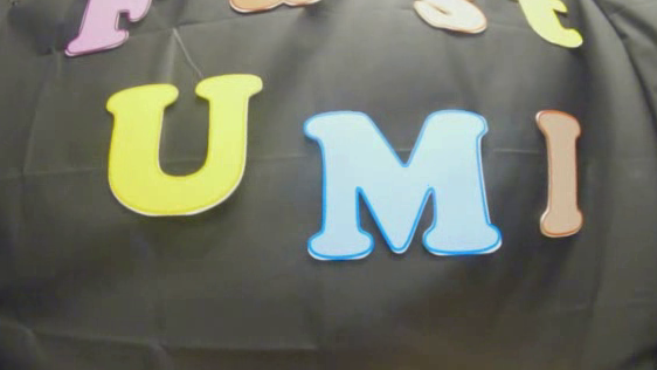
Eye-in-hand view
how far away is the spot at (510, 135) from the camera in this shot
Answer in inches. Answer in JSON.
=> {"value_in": 30.0}
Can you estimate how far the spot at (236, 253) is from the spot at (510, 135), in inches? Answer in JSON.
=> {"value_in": 25.5}
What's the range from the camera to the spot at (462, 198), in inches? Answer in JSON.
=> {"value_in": 27.8}
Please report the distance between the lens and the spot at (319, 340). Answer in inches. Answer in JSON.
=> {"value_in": 25.0}
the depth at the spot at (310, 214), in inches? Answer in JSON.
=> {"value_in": 27.5}
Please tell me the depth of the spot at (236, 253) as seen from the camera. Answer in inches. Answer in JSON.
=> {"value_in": 26.5}
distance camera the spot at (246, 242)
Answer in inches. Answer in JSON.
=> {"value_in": 26.7}
